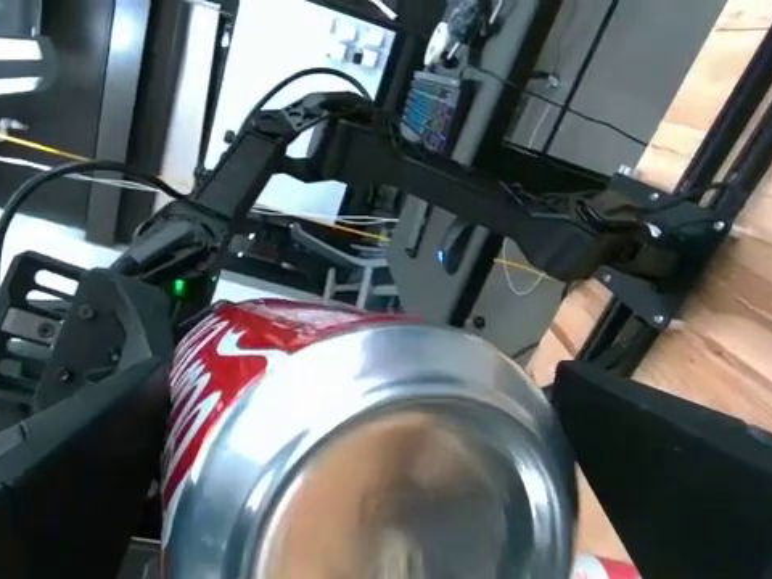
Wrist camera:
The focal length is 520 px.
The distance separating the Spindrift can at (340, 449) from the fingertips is 4 cm.
